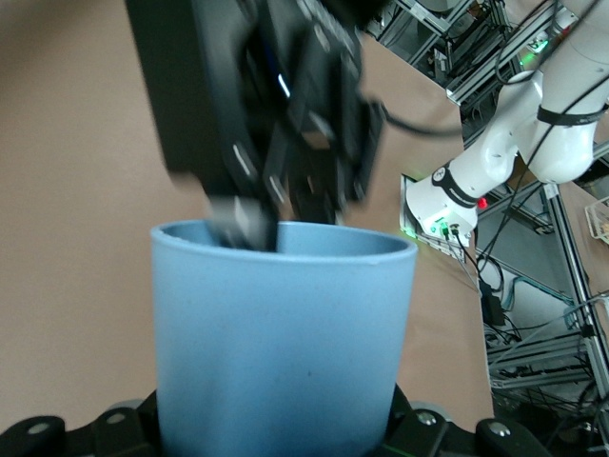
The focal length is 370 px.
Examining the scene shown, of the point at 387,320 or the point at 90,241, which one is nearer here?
the point at 387,320

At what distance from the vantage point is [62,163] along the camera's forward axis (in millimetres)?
583

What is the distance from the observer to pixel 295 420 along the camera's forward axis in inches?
4.25

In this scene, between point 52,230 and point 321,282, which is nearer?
point 321,282

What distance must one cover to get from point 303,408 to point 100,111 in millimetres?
717

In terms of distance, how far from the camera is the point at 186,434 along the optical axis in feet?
0.378

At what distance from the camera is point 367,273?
106mm

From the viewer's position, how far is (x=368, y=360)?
0.369 ft

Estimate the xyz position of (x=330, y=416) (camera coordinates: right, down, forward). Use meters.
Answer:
(0.007, 0.055, 0.110)

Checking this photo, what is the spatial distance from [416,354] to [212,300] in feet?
2.551

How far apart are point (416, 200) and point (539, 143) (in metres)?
0.341

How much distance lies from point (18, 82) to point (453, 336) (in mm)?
1004

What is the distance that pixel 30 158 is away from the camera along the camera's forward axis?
0.563 metres

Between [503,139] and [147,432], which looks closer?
[147,432]

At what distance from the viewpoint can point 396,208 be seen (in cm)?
98.7

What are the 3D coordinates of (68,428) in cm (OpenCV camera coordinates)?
(-28.9, 23.8, 44.3)

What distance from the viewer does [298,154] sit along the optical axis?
6.24 inches

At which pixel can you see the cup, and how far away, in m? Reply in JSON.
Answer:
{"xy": [282, 347], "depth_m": 0.102}
